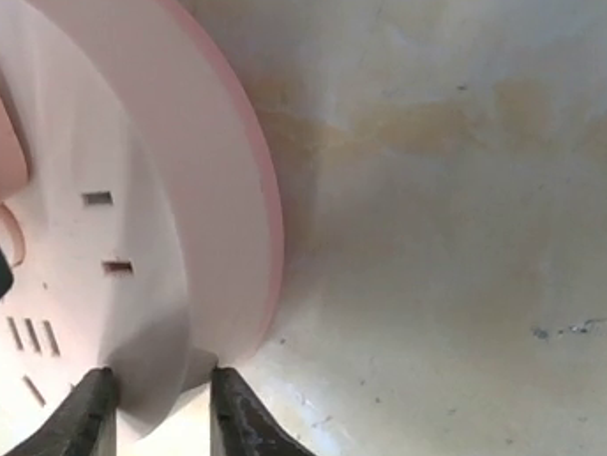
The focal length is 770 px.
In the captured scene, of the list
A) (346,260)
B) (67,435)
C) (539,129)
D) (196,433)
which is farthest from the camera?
(196,433)

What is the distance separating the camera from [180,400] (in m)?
0.138

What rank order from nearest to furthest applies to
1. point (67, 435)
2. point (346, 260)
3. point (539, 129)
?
1. point (67, 435)
2. point (539, 129)
3. point (346, 260)

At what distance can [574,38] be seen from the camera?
4.67 inches

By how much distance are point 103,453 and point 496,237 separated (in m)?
0.074

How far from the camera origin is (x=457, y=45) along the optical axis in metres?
0.127

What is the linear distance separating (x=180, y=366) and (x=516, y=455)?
0.062 m

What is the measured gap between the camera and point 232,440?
0.355ft

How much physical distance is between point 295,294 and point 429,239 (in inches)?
1.23

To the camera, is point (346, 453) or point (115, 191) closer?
point (115, 191)

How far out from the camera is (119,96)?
123mm

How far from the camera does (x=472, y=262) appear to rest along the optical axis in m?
0.135

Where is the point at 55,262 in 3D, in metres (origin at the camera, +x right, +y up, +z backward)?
(-0.048, -0.007, -0.142)

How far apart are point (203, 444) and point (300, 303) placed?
51 mm

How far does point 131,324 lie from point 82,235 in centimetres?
1.9

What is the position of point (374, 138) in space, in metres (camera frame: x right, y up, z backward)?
(0.012, 0.015, -0.138)

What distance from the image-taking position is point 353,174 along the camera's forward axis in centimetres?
14.1

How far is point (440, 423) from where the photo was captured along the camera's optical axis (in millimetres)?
146

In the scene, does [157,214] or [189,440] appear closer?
[157,214]

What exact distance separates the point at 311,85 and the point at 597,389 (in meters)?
0.070

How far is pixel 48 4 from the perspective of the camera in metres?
0.126

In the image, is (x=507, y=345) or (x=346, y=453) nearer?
(x=507, y=345)

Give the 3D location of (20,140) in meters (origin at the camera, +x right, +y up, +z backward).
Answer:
(-0.052, 0.016, -0.136)
